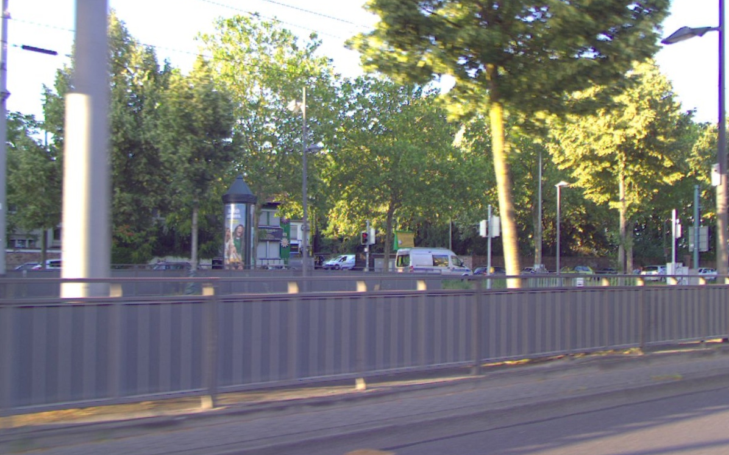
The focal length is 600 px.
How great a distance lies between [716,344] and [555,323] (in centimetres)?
329

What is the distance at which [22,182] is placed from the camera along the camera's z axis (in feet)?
74.4

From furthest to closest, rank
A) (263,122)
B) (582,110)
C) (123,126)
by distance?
(263,122), (123,126), (582,110)

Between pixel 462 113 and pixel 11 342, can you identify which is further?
pixel 462 113

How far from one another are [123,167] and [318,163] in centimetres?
1248

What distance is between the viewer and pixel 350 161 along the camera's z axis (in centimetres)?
4439

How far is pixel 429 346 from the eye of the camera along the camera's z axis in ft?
19.2

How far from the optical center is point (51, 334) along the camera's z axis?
383cm

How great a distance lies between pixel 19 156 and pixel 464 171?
938 inches

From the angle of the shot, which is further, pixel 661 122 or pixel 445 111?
pixel 661 122

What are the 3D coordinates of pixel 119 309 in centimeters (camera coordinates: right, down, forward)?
(-176, 57, 413)

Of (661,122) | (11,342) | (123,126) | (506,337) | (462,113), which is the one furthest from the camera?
(661,122)

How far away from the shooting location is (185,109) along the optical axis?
1637 cm

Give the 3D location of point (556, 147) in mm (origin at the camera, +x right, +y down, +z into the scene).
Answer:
(8866, -3592, 29283)

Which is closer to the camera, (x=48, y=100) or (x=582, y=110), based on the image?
(x=582, y=110)

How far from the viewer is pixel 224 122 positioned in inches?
649

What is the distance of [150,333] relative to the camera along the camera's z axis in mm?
4223

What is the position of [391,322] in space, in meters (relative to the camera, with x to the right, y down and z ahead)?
(0.23, 0.84, 5.56)

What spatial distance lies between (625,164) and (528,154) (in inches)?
815

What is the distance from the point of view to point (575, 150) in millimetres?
28284

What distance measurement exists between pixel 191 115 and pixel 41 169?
10239 mm

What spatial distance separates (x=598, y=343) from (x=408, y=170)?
28732mm

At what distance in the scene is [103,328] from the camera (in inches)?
159
